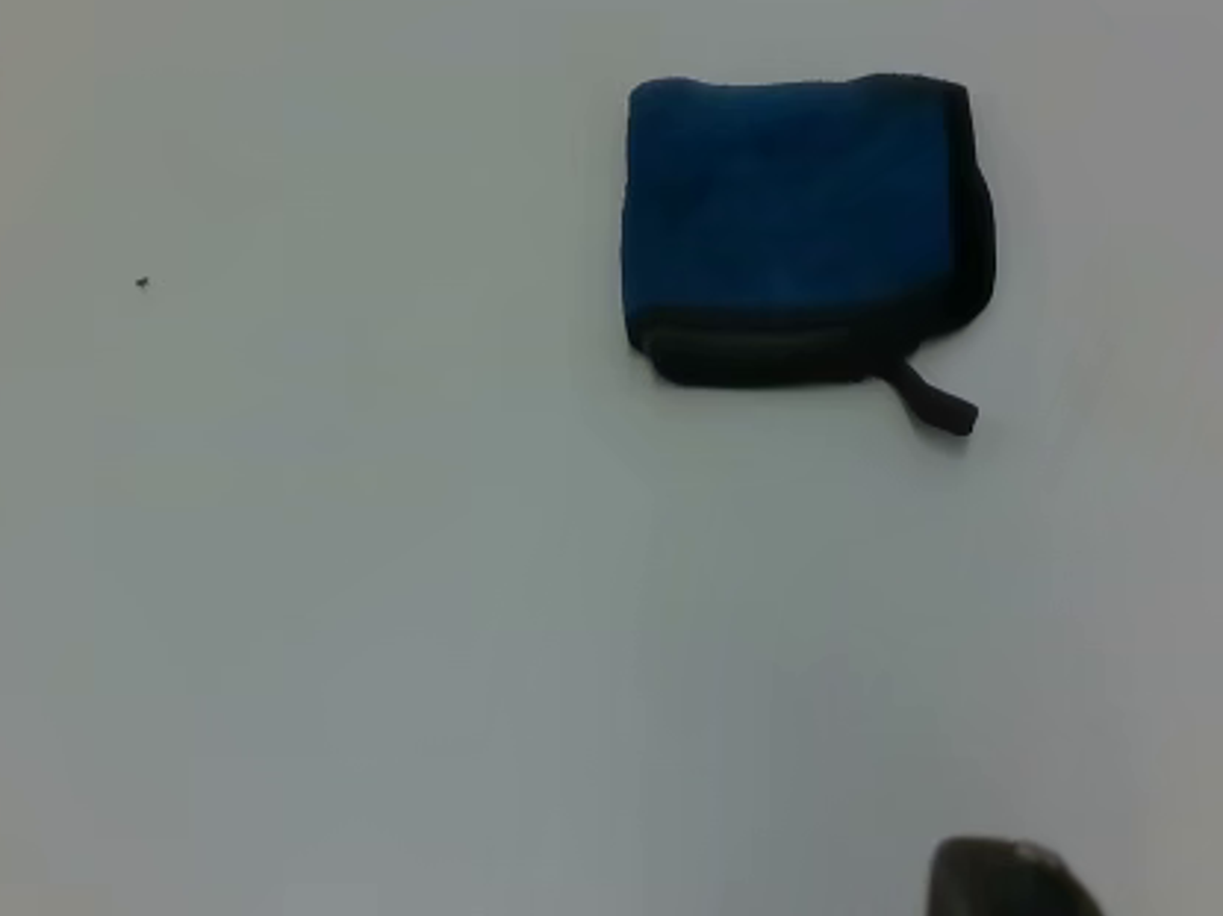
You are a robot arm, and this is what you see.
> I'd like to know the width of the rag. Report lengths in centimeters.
About 11.6 cm
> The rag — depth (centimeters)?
About 57.7 cm
